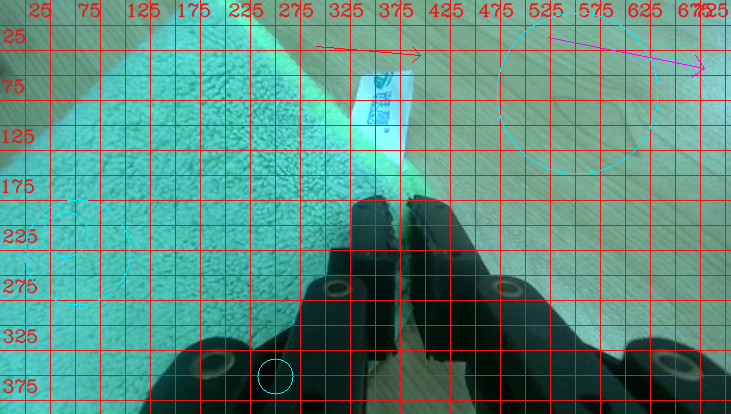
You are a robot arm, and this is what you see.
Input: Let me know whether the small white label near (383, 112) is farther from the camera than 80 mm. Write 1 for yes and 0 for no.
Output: 1
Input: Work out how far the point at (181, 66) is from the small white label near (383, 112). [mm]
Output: ~56 mm.
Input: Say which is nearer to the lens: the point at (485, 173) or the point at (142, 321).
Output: The point at (142, 321).
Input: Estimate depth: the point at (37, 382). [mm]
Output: ~88 mm.
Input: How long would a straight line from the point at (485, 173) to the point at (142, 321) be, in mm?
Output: ~104 mm.
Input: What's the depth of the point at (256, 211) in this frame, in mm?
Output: ~95 mm.
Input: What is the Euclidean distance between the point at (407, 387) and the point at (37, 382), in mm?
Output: ~90 mm.
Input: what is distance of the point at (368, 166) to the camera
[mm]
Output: ~96 mm.
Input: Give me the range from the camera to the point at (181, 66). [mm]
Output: ~99 mm.
